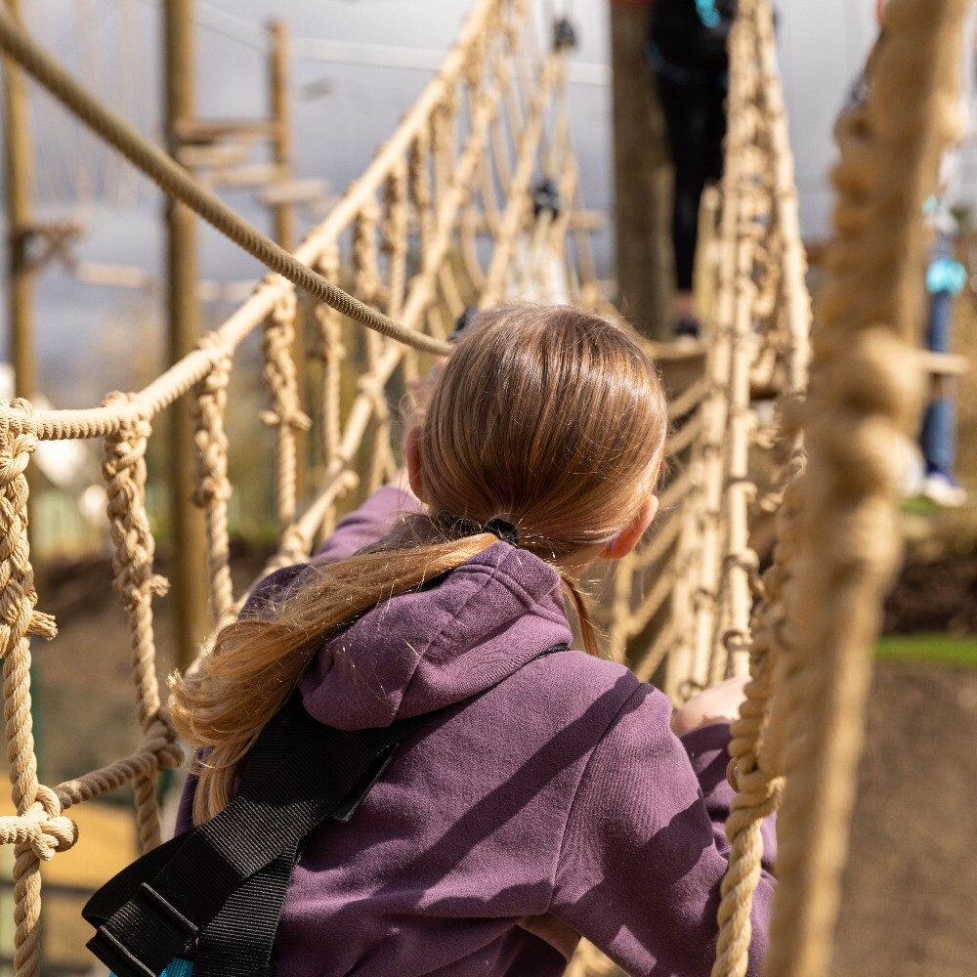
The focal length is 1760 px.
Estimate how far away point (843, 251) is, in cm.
86.5
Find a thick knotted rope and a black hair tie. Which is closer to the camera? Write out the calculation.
Thick knotted rope: pixel (137, 584), depth: about 145.2 cm
Black hair tie: pixel (488, 527), depth: about 128.2 cm
Comparison: 128.2 < 145.2
Closer to the camera: black hair tie
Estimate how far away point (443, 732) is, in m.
1.221
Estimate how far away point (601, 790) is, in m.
1.191
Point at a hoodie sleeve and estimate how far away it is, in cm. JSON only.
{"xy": [367, 523], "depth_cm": 164.1}
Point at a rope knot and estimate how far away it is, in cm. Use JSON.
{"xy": [49, 826], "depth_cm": 131.7}
